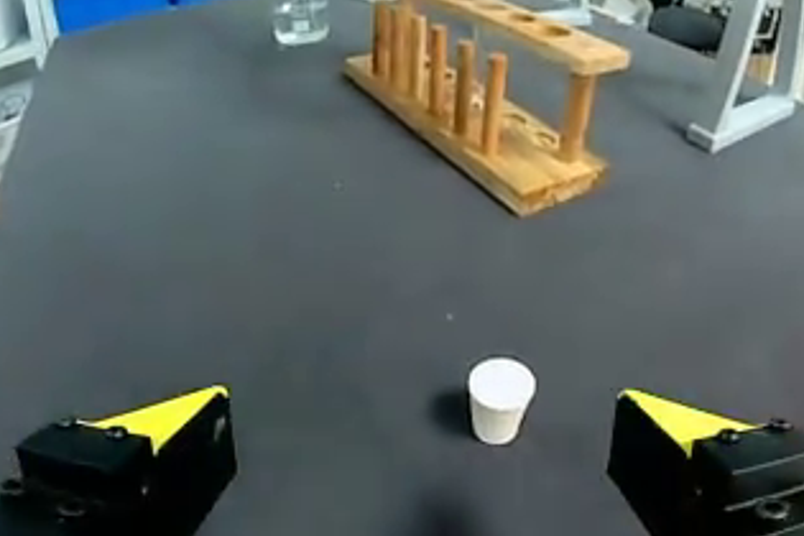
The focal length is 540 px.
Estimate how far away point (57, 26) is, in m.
1.460
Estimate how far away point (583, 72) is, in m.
0.256
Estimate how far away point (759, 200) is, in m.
0.301
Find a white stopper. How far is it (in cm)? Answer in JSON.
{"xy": [496, 396], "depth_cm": 15.9}
